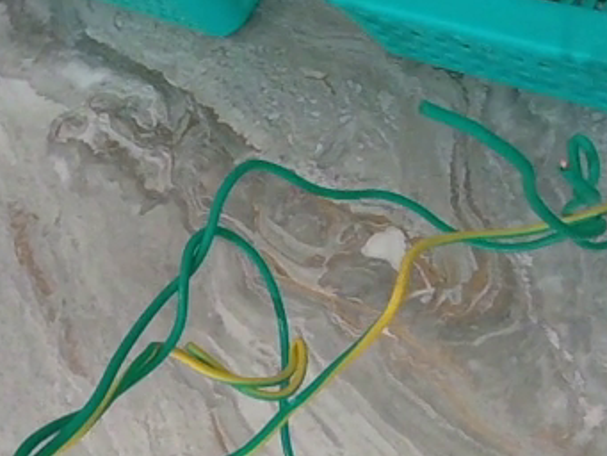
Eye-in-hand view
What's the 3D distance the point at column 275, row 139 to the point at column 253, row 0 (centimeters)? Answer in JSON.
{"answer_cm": 8.0}

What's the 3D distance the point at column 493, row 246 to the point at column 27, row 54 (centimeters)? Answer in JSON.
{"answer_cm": 32.2}

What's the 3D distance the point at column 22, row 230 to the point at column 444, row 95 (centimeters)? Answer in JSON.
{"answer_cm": 24.3}

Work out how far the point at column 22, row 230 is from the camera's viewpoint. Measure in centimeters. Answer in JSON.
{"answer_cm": 38.9}

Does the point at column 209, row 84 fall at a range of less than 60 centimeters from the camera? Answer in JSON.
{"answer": true}

